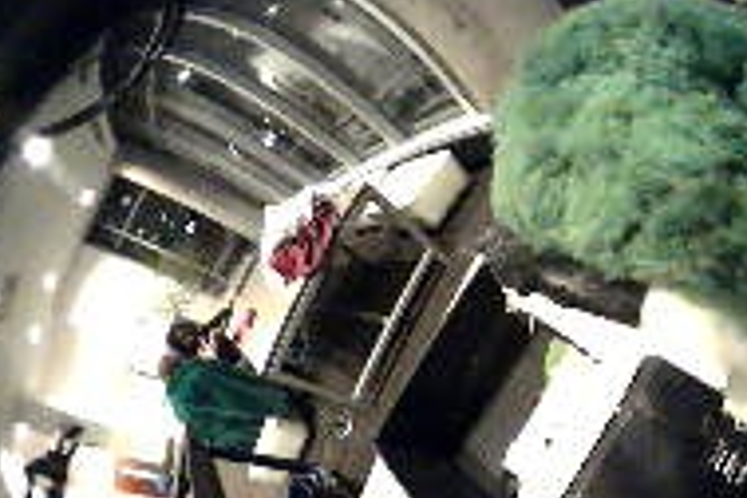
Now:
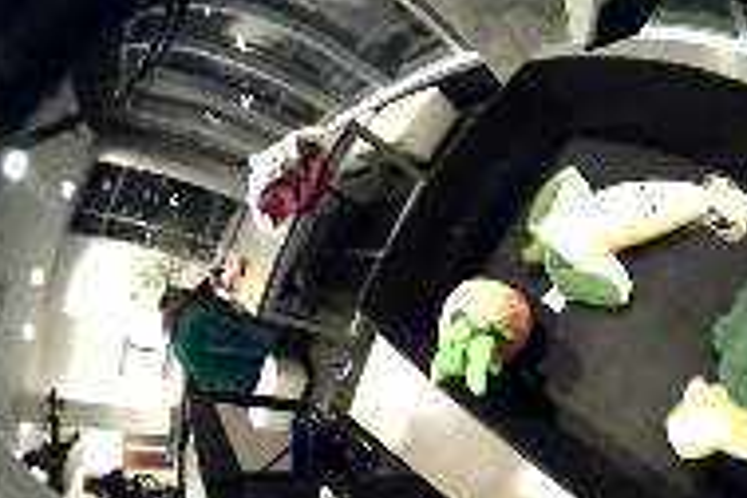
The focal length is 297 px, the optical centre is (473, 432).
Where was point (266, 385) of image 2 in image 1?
[266, 442]
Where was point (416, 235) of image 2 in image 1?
[432, 371]
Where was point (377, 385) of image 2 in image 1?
[384, 489]
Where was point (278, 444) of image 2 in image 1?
out of view
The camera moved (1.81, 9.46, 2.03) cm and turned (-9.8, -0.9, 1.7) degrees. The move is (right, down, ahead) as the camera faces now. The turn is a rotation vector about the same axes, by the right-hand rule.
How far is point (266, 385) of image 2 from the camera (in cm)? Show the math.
Match in image 1: (266, 442)
Lens distortion: too large to triangulate
Estimated depth ≈ 173.2 cm
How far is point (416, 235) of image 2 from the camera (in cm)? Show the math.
Match in image 1: (432, 371)
Lens distortion: too large to triangulate
Estimated depth ≈ 28.0 cm
